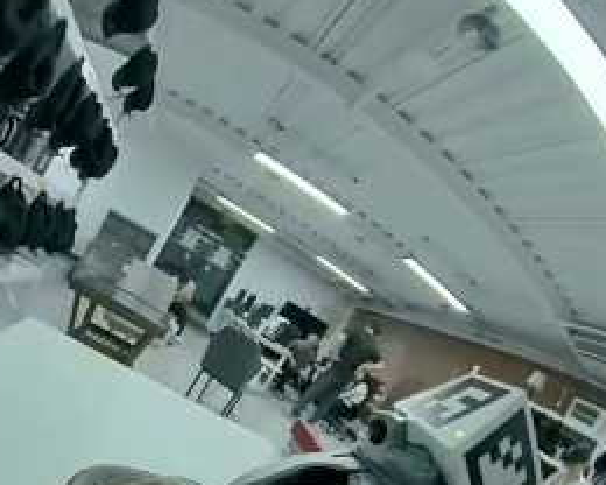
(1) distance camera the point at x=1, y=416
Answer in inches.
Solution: I'd estimate 8 inches.
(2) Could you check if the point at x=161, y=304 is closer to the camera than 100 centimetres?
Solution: no
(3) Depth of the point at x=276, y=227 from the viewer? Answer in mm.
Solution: That's 4460 millimetres.
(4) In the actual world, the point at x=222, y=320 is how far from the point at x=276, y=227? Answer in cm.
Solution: Around 131 centimetres, point to point.
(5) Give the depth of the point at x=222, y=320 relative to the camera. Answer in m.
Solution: Somewhere near 4.20 metres.
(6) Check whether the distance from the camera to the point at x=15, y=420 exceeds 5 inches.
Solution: yes
